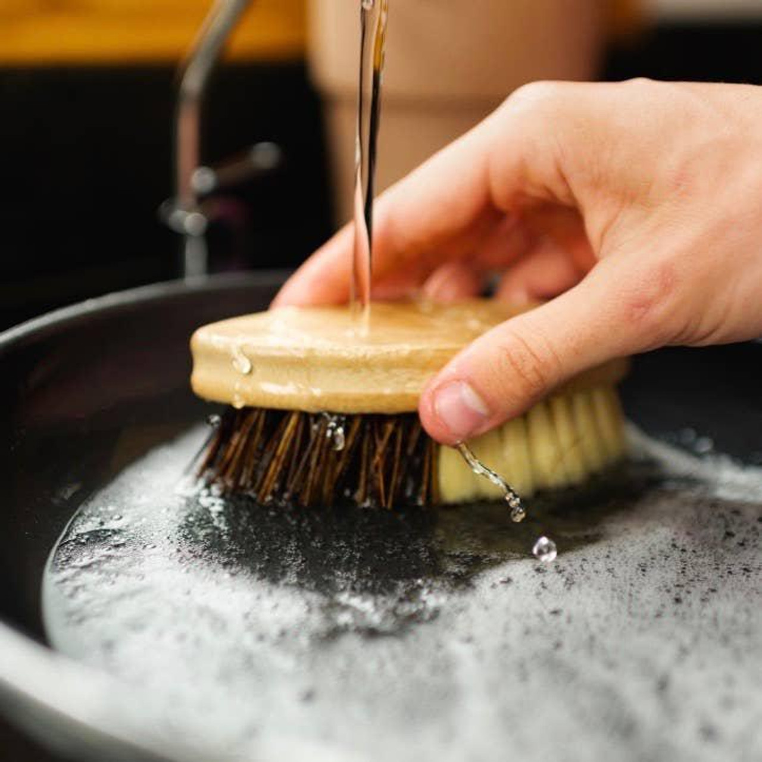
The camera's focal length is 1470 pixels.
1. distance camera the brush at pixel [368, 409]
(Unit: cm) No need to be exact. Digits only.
38
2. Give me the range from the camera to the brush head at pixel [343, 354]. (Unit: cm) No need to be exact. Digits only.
38
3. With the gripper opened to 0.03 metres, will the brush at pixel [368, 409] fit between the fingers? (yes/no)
no
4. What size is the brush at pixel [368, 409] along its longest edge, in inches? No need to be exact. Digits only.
5
